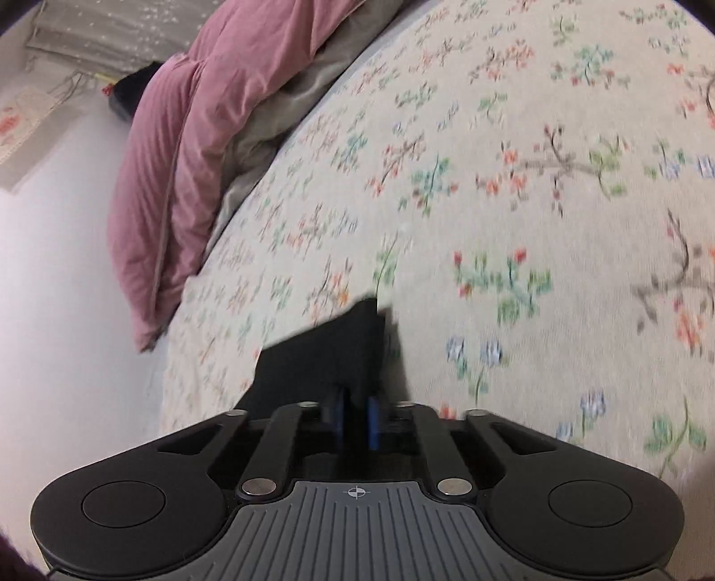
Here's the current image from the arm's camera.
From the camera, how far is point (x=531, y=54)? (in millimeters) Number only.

153

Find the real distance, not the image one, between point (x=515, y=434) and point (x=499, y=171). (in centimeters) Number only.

13.7

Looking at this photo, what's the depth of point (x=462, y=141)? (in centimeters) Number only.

18.2

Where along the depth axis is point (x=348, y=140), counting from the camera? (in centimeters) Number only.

30.3

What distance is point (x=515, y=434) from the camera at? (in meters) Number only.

0.073

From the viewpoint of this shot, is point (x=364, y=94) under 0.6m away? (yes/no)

yes

